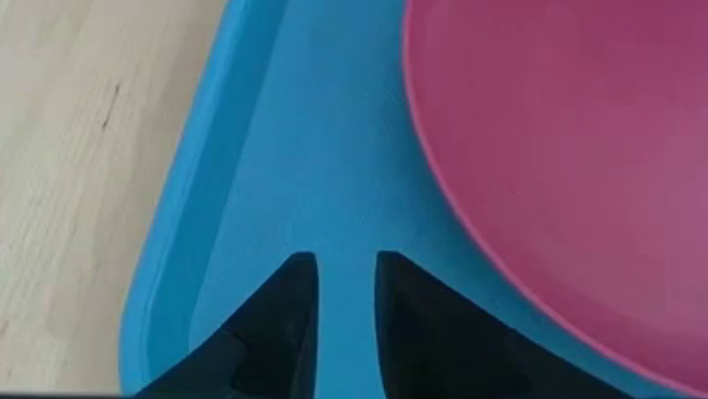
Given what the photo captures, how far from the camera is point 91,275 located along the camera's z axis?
0.743ft

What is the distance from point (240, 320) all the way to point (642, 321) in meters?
0.214

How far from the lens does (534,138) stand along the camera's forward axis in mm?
270

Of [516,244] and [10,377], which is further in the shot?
[516,244]

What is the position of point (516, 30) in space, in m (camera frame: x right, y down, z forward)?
(0.074, -0.078, 0.284)

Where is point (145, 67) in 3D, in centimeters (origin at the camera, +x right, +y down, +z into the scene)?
(-9.4, -5.9, 26.0)

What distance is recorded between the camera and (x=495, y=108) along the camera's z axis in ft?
0.885

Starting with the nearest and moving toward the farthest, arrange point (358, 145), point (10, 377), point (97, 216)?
point (10, 377) → point (97, 216) → point (358, 145)

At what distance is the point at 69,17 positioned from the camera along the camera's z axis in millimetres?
263

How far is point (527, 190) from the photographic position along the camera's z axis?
0.260 m

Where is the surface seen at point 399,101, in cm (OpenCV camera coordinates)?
(1.9, -4.4, 27.0)

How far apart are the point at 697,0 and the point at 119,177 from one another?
28.7 centimetres

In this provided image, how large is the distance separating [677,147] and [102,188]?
24.8cm

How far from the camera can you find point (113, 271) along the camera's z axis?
0.228 meters

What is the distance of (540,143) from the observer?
0.270 m

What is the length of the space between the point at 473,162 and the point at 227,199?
0.104 m

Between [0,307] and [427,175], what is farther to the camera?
[427,175]

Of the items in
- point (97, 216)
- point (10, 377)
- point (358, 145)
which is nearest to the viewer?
point (10, 377)

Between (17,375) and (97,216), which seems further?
(97,216)

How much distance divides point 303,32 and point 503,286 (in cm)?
14.2

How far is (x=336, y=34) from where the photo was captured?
0.910ft

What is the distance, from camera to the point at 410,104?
23.2cm

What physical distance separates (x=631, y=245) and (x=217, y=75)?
0.183 metres
